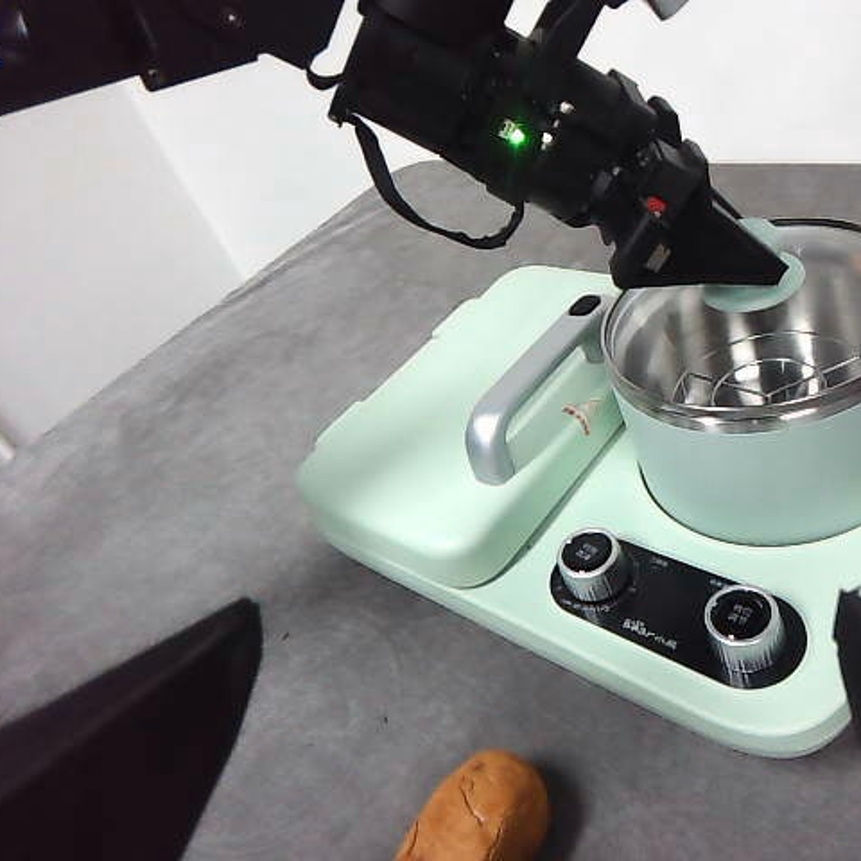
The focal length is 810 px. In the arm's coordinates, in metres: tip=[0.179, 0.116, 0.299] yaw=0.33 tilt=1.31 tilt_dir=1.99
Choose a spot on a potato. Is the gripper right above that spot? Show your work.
Potato: at (478, 813)
Where the gripper would land: below the picture
Gap right in the picture ~ -0.109 m
Gap up in the picture ~ 0.102 m
Picture right, in the arm's axes = (cos(yaw), sin(yaw)) = (cos(0.33), sin(0.33)) = (0.946, 0.324)
Picture up, in the arm's axes = (-sin(yaw), cos(yaw)) = (-0.324, 0.946)
Move = gap right * picture right + gap up * picture up = -0.109 * (0.946, 0.324) + 0.102 * (-0.324, 0.946) = (-0.136, 0.061) m
Goal = tip + move = (0.179, 0.116) + (-0.136, 0.061) = (0.043, 0.177) m
Distance to move = sqrt((-0.136)**2 + 0.061**2) = 0.149 m
Lined up (within 0.02 m)? 0.149 >= 0.02, so no
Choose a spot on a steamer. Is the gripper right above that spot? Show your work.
Steamer: at (775, 458)
Where the gripper would land: below the picture
Gap right in the picture ~ 0.055 m
Gap up in the picture ~ 0.203 m
Picture right, in the arm's axes = (cos(yaw), sin(yaw)) = (cos(0.33), sin(0.33)) = (0.946, 0.324)
Picture up, in the arm's axes = (-sin(yaw), cos(yaw)) = (-0.324, 0.946)
Move = gap right * picture right + gap up * picture up = 0.055 * (0.946, 0.324) + 0.203 * (-0.324, 0.946) = (-0.014, 0.210) m
Goal = tip + move = (0.179, 0.116) + (-0.014, 0.210) = (0.165, 0.326) m
Distance to move = sqrt((-0.014)**2 + 0.210**2) = 0.210 m
Lined up (within 0.02 m)? 0.210 >= 0.02, so no
